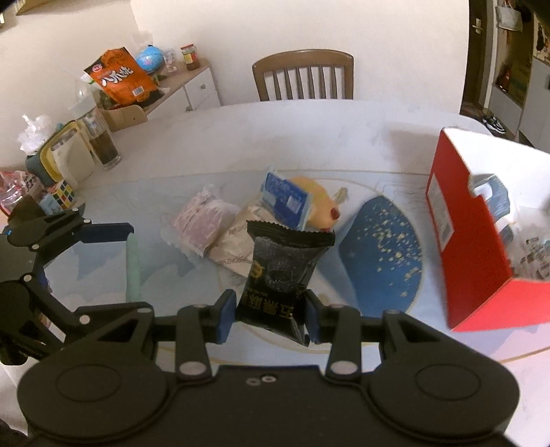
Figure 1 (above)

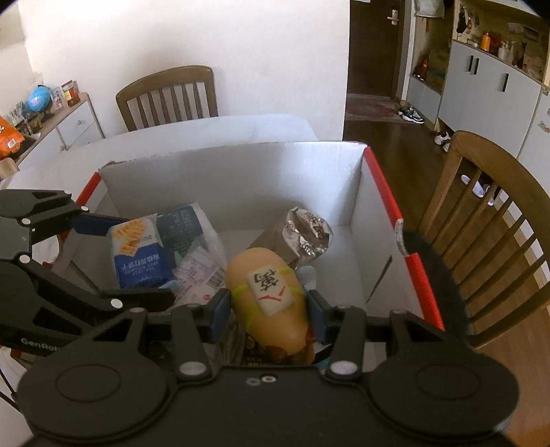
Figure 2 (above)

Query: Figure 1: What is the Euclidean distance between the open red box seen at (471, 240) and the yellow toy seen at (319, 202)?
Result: 17.1 cm
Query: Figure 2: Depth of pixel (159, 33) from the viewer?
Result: 76.9 cm
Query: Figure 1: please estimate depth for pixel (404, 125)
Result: 44.4 cm
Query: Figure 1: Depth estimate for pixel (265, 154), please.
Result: 43.9 cm
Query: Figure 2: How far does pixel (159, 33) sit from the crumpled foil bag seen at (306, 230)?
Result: 115.2 cm
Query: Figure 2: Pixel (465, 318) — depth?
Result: 48.7 cm
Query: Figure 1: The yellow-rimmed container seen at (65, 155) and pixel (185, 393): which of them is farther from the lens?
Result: the yellow-rimmed container seen at (65, 155)
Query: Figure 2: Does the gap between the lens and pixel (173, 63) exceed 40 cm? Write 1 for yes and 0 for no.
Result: 1
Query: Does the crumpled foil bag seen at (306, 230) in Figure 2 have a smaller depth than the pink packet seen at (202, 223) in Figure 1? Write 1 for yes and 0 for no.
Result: 1
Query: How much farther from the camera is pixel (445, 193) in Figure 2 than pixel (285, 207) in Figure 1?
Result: 28.3 cm
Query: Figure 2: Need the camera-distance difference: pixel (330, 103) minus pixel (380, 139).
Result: -77.1 cm
